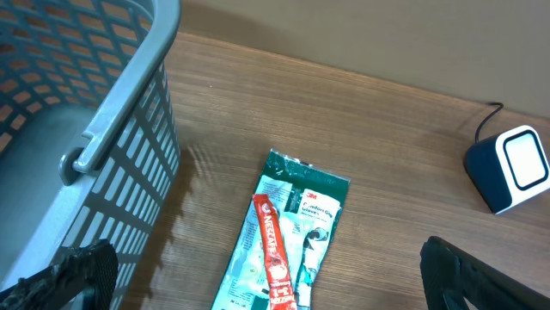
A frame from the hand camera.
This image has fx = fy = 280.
Distance from the end of the fingers to the green plastic packet, please. Reply in plain English. About 342 millimetres straight-line.
Give the up/down error between the gripper's forward axis and the grey lattice basket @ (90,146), measured in the wrist camera view. Reply in plain English. 10 millimetres up.
Find the distance between the grey lattice basket and the camera. Reply in plain English. Around 150 millimetres.
Would the gripper have to move left or right to meet the grey lattice basket? Reply in plain English. Going by the photo, left.
